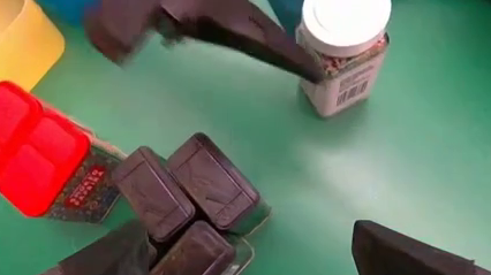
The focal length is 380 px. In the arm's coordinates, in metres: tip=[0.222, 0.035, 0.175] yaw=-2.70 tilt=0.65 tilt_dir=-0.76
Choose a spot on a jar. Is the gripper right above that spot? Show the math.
Jar: pixel (344, 41)
Spot straight below the gripper: (295, 249)
Error right in the image ~ 0.038 m
Error up in the image ~ 0.103 m
Image right, in the arm's axes = (cos(yaw), sin(yaw)) = (cos(-2.70), sin(-2.70)) = (-0.904, -0.427)
Image up, in the arm's axes = (-sin(yaw), cos(yaw)) = (0.427, -0.904)
Move = error right * image right + error up * image up = 0.038 * (-0.904, -0.427) + 0.103 * (0.427, -0.904) = (0.010, -0.109) m
New position = tip + move = (0.222, 0.035) + (0.010, -0.109) = (0.232, -0.074) m
Length of the move = sqrt(0.010**2 + (-0.109)**2) = 0.109 m
Lined up (within 0.02 m)? 0.109 >= 0.02, so no
